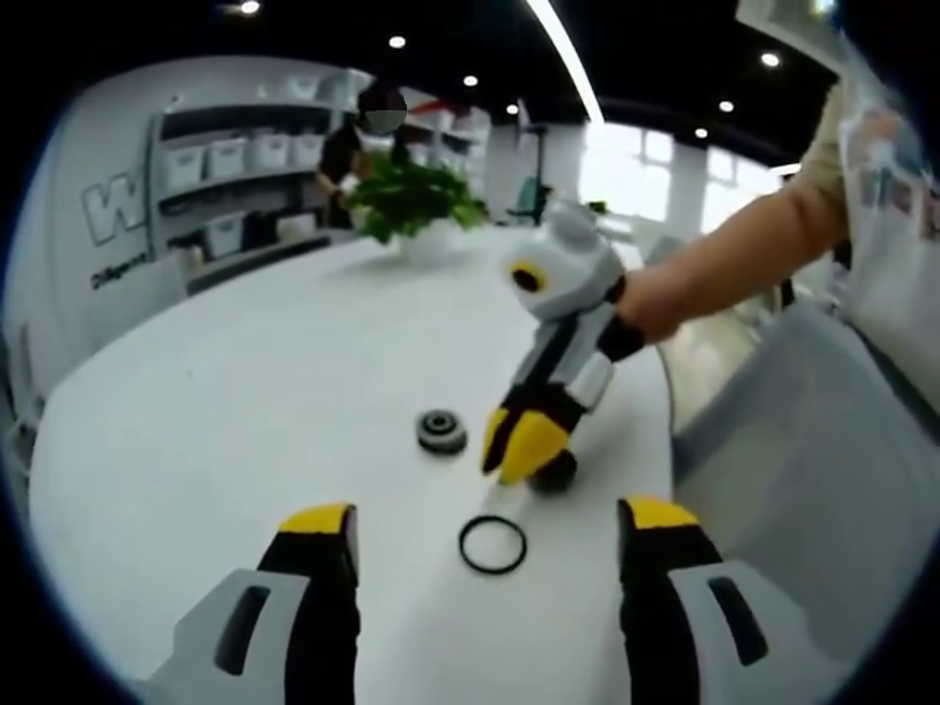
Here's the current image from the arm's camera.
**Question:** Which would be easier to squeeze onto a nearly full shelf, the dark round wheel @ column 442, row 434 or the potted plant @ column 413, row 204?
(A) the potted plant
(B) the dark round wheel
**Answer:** (B) the dark round wheel

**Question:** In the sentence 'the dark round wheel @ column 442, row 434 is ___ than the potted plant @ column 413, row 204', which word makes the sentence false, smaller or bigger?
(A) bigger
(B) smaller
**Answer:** (A) bigger

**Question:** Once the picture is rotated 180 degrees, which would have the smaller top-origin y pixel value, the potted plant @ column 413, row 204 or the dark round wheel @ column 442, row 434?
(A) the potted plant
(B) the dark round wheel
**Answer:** (B) the dark round wheel

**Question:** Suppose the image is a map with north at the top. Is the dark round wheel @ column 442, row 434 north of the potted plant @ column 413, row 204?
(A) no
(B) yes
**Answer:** (A) no

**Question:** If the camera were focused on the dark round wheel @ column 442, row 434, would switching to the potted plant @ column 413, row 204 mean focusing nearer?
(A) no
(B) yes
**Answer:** (A) no

